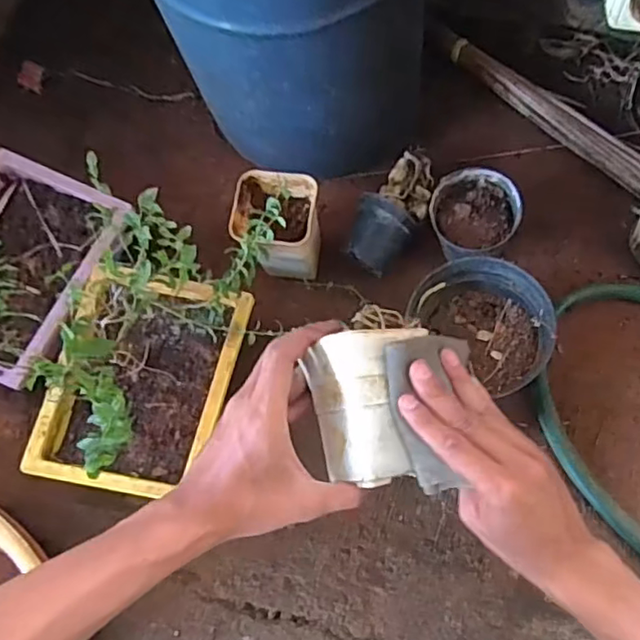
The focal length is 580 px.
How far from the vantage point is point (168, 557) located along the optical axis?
35.1cm

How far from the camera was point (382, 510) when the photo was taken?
602mm

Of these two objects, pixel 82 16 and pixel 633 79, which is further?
pixel 82 16

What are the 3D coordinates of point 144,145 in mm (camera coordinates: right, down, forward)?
(-210, -208, 838)

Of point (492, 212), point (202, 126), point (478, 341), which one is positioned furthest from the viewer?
point (202, 126)

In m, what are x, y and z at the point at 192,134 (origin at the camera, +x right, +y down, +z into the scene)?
(-0.152, -0.227, 0.842)

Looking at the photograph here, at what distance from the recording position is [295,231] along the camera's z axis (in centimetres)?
66.9

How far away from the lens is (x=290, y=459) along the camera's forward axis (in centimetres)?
39.3

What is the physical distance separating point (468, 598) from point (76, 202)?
1.961 ft

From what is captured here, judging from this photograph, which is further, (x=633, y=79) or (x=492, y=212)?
(x=633, y=79)

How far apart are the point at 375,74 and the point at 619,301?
14.61 inches

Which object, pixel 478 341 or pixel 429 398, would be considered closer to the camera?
pixel 429 398

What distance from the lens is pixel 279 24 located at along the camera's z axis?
0.583 meters

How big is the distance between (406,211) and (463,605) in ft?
1.439

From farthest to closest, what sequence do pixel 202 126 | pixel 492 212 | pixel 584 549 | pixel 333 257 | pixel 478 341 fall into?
pixel 202 126 → pixel 333 257 → pixel 492 212 → pixel 478 341 → pixel 584 549

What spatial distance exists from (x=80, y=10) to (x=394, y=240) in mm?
543

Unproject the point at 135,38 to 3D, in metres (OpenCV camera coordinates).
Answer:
(-0.227, -0.355, 0.898)

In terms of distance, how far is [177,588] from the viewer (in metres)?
0.610

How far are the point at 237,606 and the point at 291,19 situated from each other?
55.9 cm

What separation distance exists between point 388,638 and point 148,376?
365mm

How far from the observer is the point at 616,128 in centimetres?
74.8

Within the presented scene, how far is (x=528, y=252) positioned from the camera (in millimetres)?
708

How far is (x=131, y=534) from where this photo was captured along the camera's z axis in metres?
0.361
